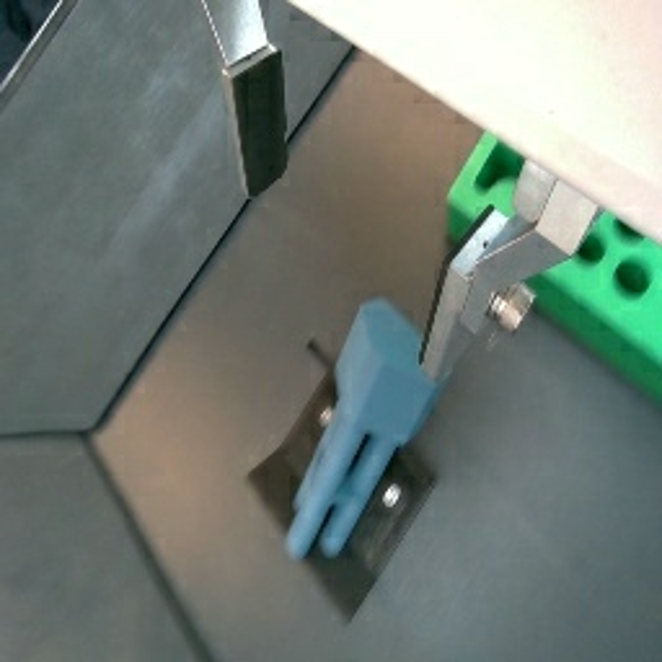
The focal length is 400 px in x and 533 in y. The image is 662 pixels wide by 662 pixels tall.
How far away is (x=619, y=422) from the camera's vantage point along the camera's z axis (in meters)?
0.310

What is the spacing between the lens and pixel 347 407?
252 millimetres

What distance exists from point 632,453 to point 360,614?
0.759 feet

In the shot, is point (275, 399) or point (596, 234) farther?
point (275, 399)

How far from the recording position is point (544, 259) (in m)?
0.100

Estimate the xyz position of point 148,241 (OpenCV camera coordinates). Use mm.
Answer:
(-181, -69, 417)

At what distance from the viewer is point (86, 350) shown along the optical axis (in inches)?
16.46

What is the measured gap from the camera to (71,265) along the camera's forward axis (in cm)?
40.1

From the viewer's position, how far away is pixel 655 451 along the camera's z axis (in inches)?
11.82

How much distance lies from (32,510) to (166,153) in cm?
29.0

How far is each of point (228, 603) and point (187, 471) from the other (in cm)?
10.1

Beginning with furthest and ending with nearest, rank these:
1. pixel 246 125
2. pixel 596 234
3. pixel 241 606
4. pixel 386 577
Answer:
pixel 241 606, pixel 386 577, pixel 596 234, pixel 246 125

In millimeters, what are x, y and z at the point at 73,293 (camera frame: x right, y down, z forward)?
(-253, -28, 406)

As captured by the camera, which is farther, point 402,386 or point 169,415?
point 169,415

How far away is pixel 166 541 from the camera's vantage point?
0.390m

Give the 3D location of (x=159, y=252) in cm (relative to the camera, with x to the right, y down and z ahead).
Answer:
(-17.3, -6.2, 42.2)

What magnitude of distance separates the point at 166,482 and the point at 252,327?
145 mm

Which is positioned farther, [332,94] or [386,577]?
[332,94]

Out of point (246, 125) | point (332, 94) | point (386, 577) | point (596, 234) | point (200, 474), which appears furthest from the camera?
point (332, 94)

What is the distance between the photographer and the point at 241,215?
0.443 metres

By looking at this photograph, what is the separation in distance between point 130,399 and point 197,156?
0.208 m

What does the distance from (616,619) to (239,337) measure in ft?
1.166

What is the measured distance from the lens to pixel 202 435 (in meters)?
0.402
